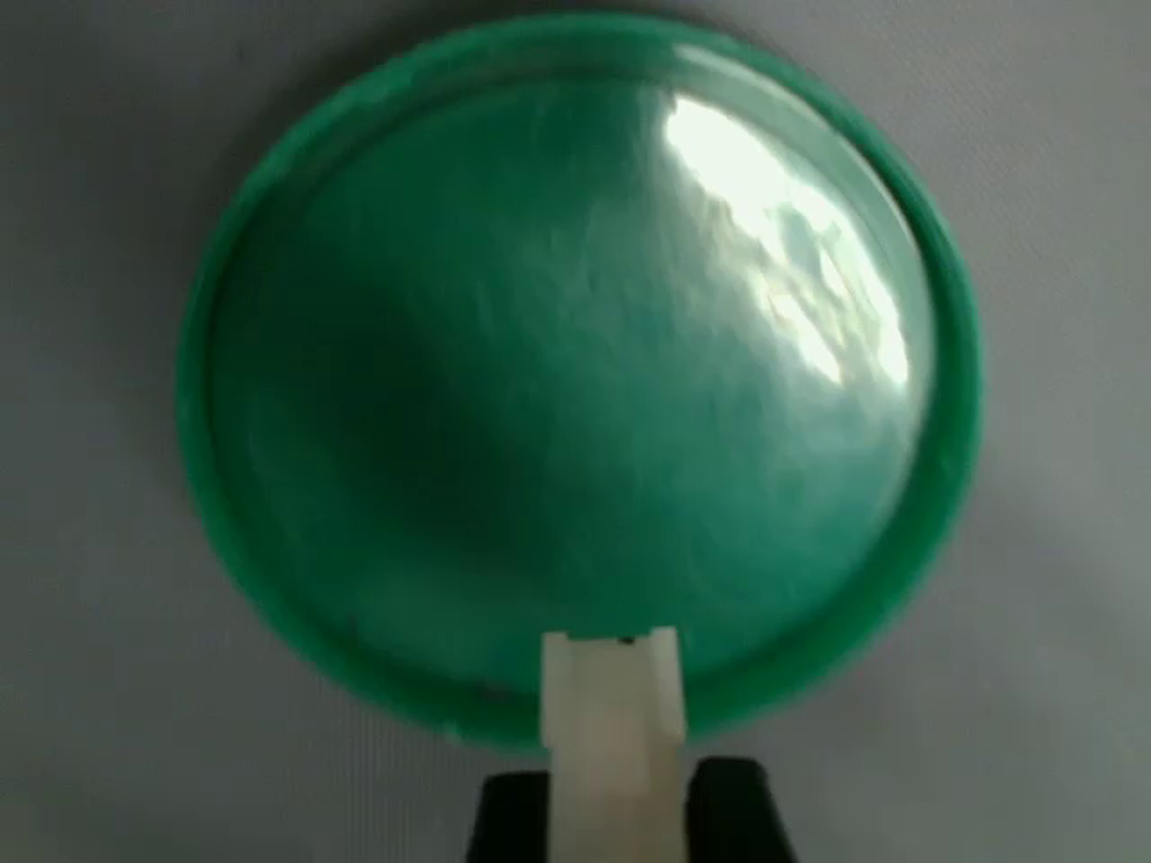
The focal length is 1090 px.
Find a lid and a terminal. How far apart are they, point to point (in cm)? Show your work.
Lid: at (576, 360), depth ≈ 12.3 cm
Terminal: at (614, 738), depth ≈ 10.4 cm
Gap across the image ≈ 3.7 cm
Depth gap = 12.3 - 10.4 = 1.9 cm
Total distance = √(gap across the image² + depth gap²) = √(3.7² + 1.9²) = 4.2 cm
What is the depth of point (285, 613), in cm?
13.4
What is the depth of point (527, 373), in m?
0.123
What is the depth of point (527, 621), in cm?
13.7
